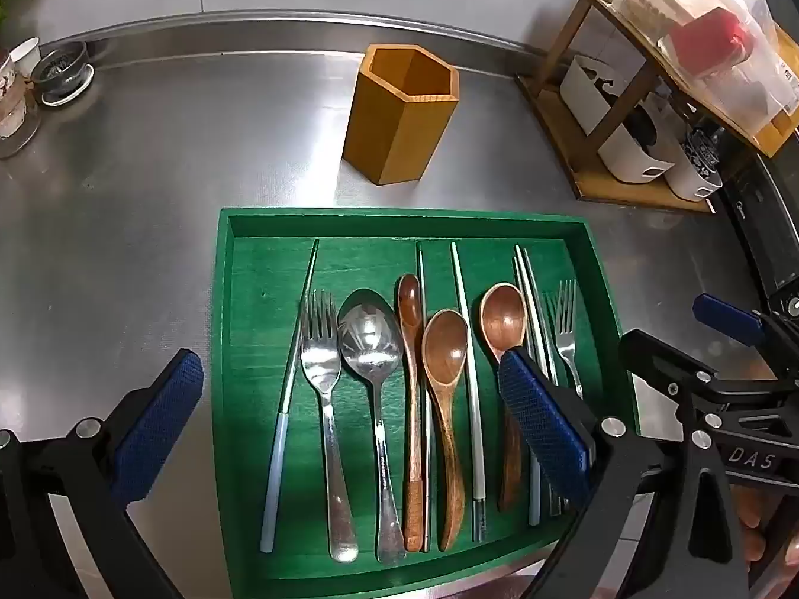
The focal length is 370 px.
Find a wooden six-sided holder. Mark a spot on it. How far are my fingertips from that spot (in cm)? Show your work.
Where the fingertips would meet: pixel (350, 345), depth ≈ 13.1 cm
Wooden six-sided holder: pixel (400, 117), depth ≈ 25.0 cm
Forward = object depth - fingertip depth = 25.0 - 13.1 = 11.9 cm
Right of the fingertips ≈ 3.5 cm
Down from the fingertips ≈ -13.1 cm
Distance = sqrt(forward^2 + right^2 + down^2) = sqrt(11.9^2 + 3.5^2 + (-13.1)^2) = 18.0 cm
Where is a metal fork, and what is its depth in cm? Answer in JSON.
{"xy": [326, 401], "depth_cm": 21.9}
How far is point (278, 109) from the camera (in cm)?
35.1
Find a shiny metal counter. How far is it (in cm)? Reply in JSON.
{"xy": [86, 235], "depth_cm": 25.3}
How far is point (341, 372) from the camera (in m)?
0.232
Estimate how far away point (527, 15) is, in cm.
38.5
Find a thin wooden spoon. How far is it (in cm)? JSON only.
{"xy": [412, 389], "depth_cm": 22.8}
